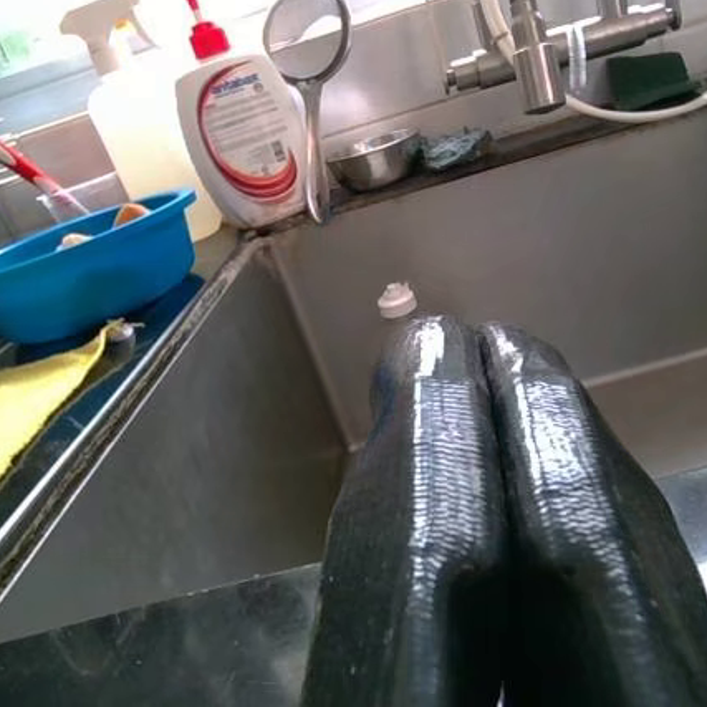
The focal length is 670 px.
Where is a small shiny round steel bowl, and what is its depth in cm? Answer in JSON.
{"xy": [378, 161], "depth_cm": 54.7}
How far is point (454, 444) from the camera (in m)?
0.06
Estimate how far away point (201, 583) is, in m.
0.31
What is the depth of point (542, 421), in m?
0.07
